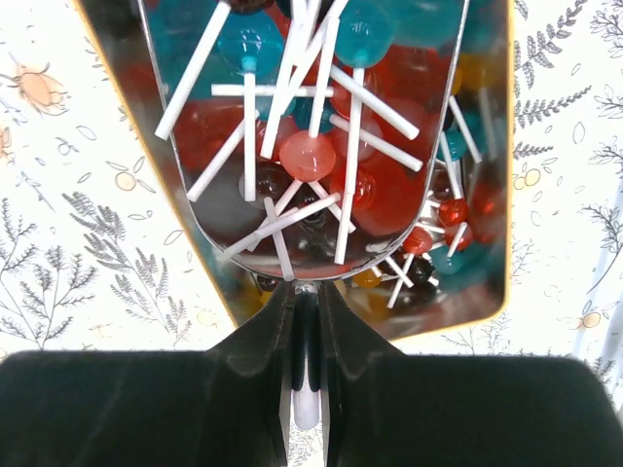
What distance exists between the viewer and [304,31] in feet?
0.351

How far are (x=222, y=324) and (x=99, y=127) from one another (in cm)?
12.2

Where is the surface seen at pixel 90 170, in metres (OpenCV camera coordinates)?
(-0.102, -0.031, 0.174)

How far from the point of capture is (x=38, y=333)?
221mm

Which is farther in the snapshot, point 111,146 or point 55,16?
point 111,146

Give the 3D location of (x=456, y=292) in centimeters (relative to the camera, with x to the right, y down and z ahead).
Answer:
(7.3, 2.8, 19.4)

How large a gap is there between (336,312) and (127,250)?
0.137 meters

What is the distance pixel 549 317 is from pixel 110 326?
0.868 feet

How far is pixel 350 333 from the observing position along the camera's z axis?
0.091 meters

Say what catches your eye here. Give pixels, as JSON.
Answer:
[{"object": "white stick", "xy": [307, 408]}]

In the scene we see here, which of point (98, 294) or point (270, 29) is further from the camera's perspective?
point (98, 294)

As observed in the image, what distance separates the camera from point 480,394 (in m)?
0.032

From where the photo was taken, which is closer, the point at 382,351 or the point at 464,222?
the point at 382,351

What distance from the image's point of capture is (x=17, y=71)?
0.500ft

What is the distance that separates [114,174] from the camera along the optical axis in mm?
176

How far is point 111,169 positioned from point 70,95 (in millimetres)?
34

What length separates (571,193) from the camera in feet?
0.628

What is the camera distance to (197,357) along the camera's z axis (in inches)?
1.35
